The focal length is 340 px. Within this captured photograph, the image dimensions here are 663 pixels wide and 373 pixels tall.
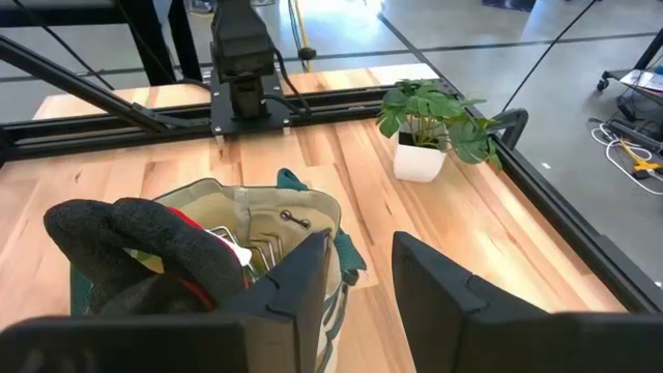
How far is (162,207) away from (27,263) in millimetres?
315

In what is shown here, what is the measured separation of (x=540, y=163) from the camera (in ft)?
6.081

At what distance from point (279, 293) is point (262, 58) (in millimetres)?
436

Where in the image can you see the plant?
(435, 118)

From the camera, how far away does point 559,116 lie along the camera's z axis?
7.163ft

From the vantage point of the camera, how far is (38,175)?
463 millimetres

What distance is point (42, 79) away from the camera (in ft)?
1.358

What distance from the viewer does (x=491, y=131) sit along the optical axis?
0.527 metres

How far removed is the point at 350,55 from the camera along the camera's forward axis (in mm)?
2658

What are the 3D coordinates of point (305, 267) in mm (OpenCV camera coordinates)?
(-5, 18, 76)

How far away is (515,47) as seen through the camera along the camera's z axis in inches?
115.53

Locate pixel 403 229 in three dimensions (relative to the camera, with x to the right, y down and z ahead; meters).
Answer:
(0.094, 0.052, 0.423)

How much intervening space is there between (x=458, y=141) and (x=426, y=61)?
2531 mm

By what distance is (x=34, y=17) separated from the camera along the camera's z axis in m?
0.734

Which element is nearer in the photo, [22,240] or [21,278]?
[21,278]

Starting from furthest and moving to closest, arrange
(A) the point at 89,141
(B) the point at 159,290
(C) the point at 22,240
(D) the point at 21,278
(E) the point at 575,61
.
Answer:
(E) the point at 575,61, (A) the point at 89,141, (C) the point at 22,240, (D) the point at 21,278, (B) the point at 159,290

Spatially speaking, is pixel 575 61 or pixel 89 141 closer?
pixel 89 141

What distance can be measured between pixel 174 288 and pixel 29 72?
0.415m
